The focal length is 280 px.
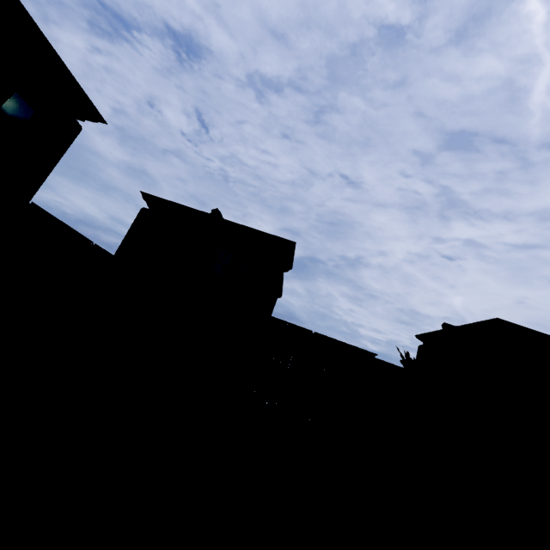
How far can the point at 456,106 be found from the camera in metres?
79.4

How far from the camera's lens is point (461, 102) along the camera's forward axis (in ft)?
258

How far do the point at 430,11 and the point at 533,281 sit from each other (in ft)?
258

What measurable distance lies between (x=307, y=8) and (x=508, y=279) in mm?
96400

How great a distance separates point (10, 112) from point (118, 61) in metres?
94.5

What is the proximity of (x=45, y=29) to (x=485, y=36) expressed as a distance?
11653 centimetres

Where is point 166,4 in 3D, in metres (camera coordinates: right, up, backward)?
(-30.39, 75.55, -76.88)

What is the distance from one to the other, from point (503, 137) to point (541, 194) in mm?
19001

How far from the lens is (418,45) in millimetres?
77875

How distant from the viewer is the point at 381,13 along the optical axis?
7706 centimetres

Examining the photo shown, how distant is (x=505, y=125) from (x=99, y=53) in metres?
115

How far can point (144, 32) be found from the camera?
7812 cm

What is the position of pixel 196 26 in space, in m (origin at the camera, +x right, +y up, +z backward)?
(-22.75, 71.98, -79.56)

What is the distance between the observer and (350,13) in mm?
78250

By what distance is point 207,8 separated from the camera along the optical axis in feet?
257

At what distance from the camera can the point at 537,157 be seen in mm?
74750

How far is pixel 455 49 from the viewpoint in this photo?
75812 mm

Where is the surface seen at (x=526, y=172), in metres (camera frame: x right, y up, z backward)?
(69.53, 28.40, -76.06)

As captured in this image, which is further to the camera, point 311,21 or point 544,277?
point 311,21
